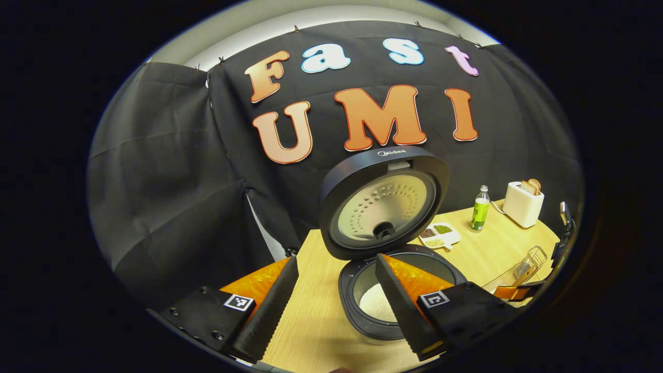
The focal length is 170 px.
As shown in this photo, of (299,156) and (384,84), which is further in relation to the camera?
(299,156)

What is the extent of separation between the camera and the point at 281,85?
0.655 m

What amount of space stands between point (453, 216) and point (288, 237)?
1037 millimetres

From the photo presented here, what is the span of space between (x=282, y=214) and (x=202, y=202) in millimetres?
544

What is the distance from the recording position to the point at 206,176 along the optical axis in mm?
647

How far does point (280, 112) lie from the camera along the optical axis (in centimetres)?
71.8

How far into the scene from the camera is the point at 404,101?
1.815 feet

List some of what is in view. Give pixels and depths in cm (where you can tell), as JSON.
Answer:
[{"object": "pot", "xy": [376, 304], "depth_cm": 26.8}, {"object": "rice cooker", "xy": [357, 290]}]

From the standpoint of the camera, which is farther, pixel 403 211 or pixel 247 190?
pixel 247 190

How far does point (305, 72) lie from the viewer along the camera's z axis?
60.8 cm

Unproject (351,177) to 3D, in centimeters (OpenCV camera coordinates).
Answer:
(2.4, -1.4, 19.6)

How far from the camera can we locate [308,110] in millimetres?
682

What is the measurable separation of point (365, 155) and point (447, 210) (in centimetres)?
73.4

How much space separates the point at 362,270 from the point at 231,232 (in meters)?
0.735

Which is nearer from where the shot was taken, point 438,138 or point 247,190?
point 438,138

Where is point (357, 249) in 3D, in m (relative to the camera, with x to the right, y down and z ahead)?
(0.053, 0.143, 0.315)

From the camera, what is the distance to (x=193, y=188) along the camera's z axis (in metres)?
0.552

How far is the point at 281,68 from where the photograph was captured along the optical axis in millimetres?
617
